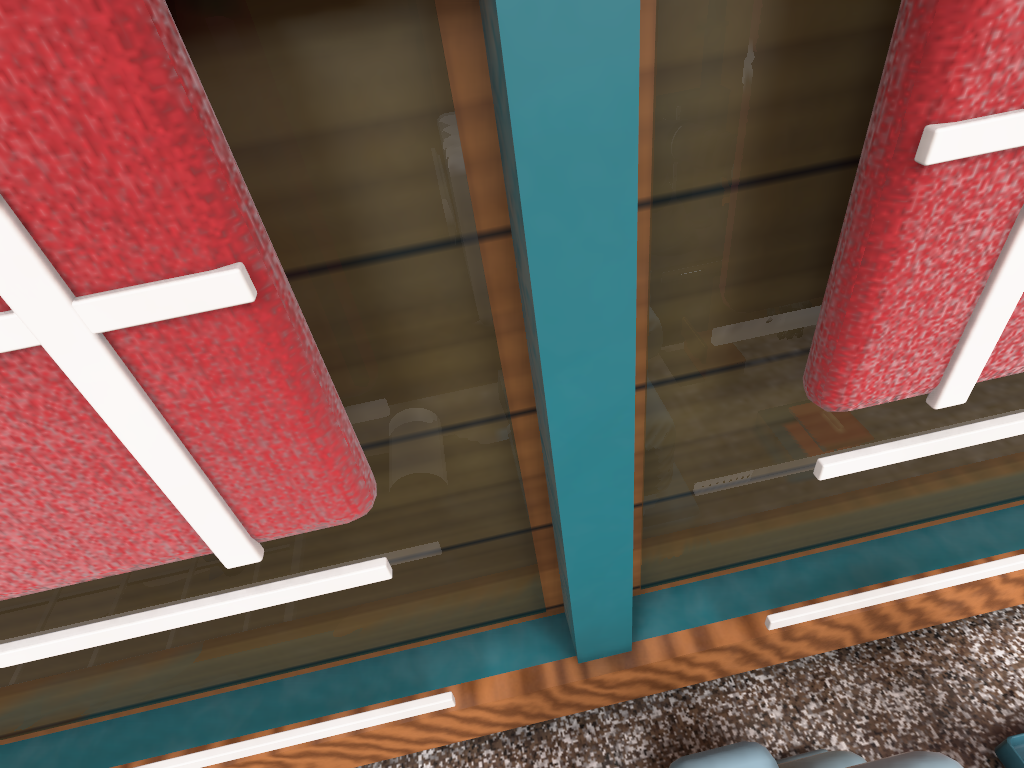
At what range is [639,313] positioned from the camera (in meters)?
0.480

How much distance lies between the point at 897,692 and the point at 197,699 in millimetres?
932

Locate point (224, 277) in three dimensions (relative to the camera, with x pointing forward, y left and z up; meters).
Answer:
(0.285, 0.144, 0.053)

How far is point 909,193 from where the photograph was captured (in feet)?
1.091

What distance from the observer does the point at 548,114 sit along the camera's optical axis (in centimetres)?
30.1

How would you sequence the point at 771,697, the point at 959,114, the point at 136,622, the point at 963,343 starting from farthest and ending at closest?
1. the point at 771,697
2. the point at 136,622
3. the point at 963,343
4. the point at 959,114

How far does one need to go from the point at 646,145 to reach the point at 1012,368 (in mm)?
341

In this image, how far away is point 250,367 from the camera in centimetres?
32.6

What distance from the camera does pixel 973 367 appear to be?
427 millimetres

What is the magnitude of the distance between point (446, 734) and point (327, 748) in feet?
0.483

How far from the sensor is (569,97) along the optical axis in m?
0.298

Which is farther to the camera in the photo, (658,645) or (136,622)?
(658,645)

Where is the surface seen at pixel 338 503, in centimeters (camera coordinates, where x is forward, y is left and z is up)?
(41.0, 12.5, -8.6)

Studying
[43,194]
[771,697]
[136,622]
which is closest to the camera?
[43,194]

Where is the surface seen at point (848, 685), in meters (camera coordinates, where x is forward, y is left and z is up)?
(0.778, -0.460, -0.412)

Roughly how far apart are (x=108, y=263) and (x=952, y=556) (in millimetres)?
969

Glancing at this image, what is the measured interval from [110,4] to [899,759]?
2.100 ft

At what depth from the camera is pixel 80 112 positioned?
23.6 cm

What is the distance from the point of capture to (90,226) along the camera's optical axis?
0.264 meters

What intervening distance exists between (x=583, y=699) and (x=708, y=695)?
0.187 metres

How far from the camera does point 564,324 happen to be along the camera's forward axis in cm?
38.8

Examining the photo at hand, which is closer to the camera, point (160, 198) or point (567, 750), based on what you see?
point (160, 198)

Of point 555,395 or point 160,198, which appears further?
point 555,395
